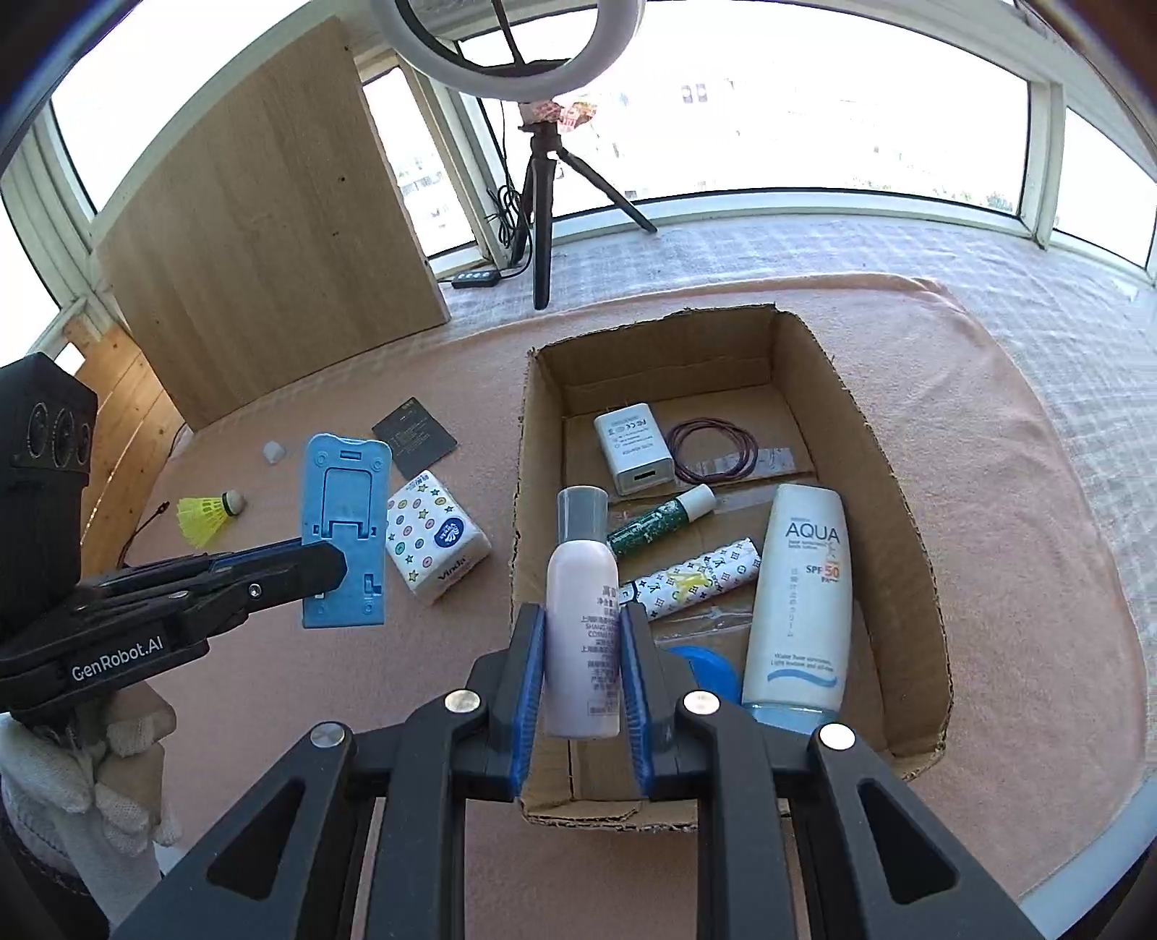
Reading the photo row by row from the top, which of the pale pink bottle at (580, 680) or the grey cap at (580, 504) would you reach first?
The grey cap.
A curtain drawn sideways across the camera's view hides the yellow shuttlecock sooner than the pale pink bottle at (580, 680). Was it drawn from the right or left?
Left.
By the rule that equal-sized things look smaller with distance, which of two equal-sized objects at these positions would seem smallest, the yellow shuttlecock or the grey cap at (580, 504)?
The yellow shuttlecock.
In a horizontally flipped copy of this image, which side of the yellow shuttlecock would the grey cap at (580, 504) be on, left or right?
Left.
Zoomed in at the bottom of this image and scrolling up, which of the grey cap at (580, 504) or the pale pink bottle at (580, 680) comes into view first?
The pale pink bottle.
